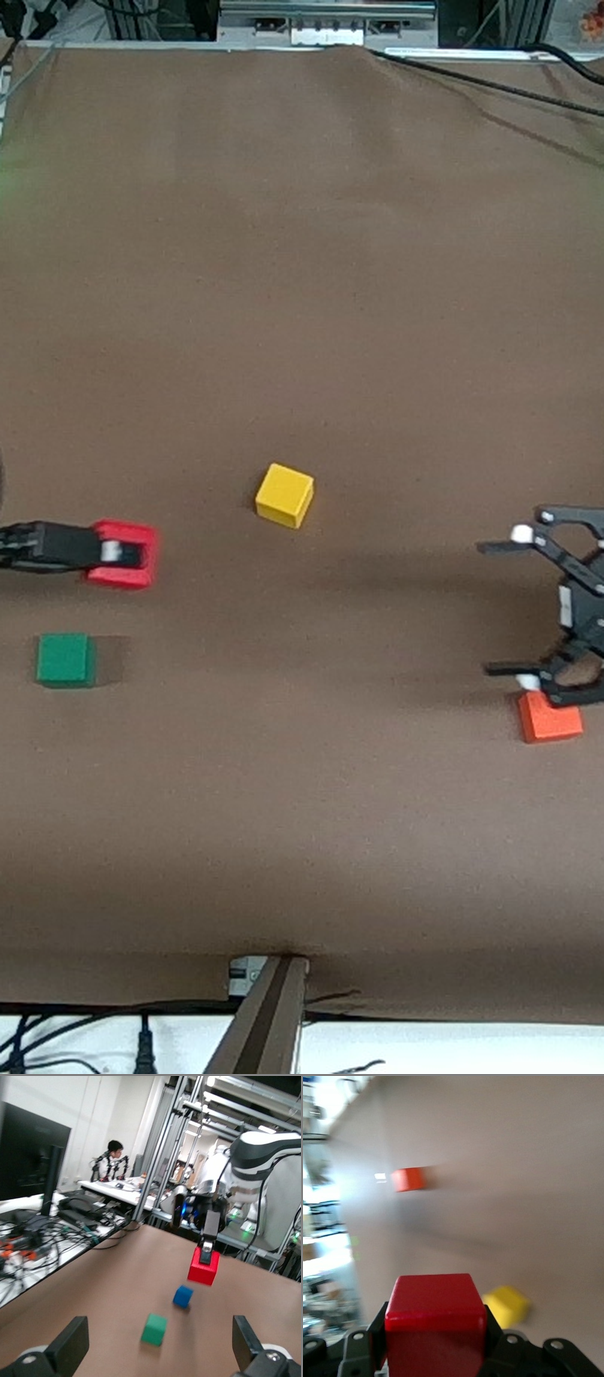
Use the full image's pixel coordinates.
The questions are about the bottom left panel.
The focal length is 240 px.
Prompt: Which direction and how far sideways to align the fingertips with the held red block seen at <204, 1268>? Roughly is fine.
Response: 7 cm to the right

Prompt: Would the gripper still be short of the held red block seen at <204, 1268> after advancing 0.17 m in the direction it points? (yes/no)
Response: yes

